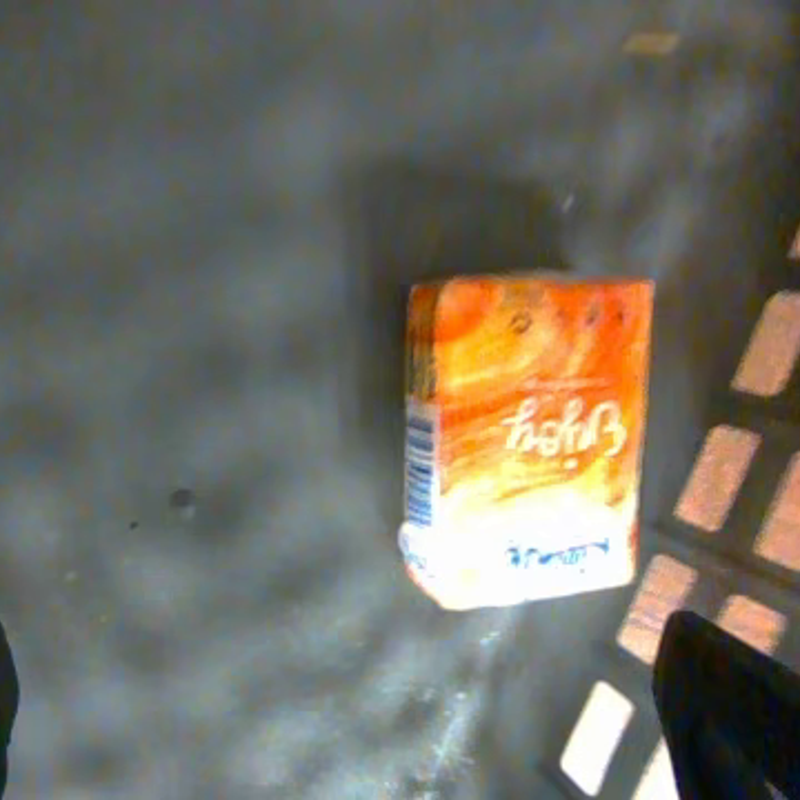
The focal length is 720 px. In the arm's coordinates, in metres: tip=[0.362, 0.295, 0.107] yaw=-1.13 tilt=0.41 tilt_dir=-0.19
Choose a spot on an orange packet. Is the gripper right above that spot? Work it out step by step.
Orange packet: pixel (527, 345)
Spot straight below the gripper: (251, 493)
Gap right in the image ≈ 0.059 m
Gap up in the image ≈ 0.038 m
Image right, in the arm's axes = (cos(yaw), sin(yaw)) = (cos(-1.13), sin(-1.13)) = (0.427, -0.904)
Image up, in the arm's axes = (-sin(yaw), cos(yaw)) = (0.904, 0.427)
Move = gap right × image right + gap up × image up = 0.059 × (0.427, -0.904) + 0.038 × (0.904, 0.427) = (0.060, -0.037) m
New position = tip + move = (0.362, 0.295) + (0.060, -0.037) = (0.422, 0.258) m
Distance to move = √(0.060² + (-0.037)²) = 0.070 m
Lined up (within 0.02 m)? 0.070 ≥ 0.02, so no
